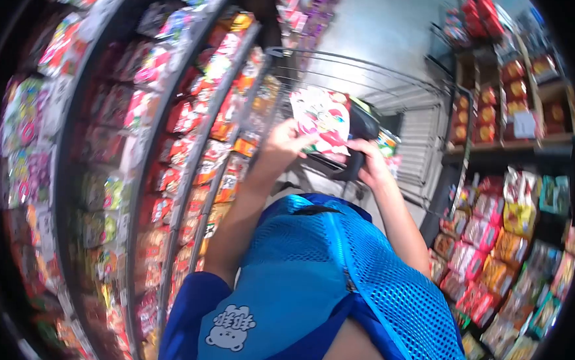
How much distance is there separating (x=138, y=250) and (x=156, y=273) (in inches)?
7.67

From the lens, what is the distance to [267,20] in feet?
2.034

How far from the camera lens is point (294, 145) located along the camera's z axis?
35.2cm

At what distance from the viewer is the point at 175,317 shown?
0.196 m

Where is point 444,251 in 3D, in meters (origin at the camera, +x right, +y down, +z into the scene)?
(1.116, 0.500, 1.029)

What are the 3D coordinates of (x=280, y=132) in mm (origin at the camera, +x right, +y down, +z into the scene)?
(-13, -88, 364)

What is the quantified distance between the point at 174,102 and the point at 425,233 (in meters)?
1.746

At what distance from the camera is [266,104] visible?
1149 mm

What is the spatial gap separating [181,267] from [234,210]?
0.798 m

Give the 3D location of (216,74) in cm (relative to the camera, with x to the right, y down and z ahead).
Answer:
(-23.7, -35.8, 58.3)

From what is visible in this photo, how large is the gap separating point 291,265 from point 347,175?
0.820 ft

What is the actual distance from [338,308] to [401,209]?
0.881ft

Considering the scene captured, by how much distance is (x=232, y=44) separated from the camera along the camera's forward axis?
580 millimetres

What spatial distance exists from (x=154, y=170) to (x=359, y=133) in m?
0.602

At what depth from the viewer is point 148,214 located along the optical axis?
1.825 ft

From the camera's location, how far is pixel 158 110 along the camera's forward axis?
0.380 m

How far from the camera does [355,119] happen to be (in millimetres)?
363

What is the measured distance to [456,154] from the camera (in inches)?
43.59
